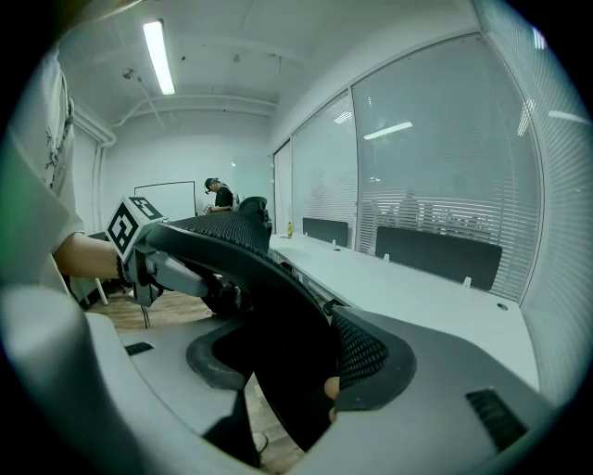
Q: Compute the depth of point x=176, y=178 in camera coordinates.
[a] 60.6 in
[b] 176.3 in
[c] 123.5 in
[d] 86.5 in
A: [d] 86.5 in
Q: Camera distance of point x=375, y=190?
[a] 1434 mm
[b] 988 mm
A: [b] 988 mm
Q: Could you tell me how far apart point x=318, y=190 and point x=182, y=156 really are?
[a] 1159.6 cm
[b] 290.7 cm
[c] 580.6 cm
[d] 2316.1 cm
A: [b] 290.7 cm
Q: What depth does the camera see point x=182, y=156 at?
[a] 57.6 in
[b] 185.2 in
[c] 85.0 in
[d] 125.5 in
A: [c] 85.0 in
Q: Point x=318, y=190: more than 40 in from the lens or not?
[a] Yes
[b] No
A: [a] Yes
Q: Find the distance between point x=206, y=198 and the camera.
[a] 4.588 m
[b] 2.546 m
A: [b] 2.546 m
